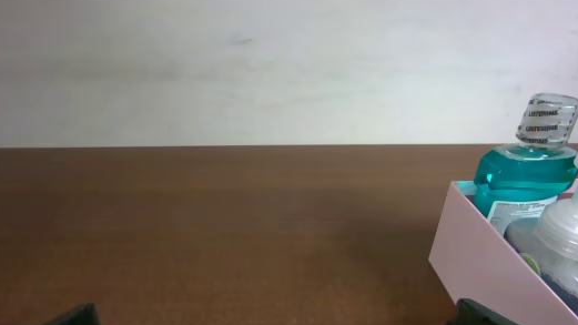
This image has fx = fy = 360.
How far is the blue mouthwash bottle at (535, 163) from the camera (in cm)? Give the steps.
True span ≈ 5.3 cm
Opposite edges: (513, 144), (566, 188)
Apparent span = sqrt((566 - 513)^2 + (188 - 144)^2) = 69 px
Depth = focal length * true span / apparent span = 360 * 5.3 / 69 = 27.7 cm
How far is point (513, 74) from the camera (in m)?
0.576
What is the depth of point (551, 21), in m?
0.537
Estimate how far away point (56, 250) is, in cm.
38.3
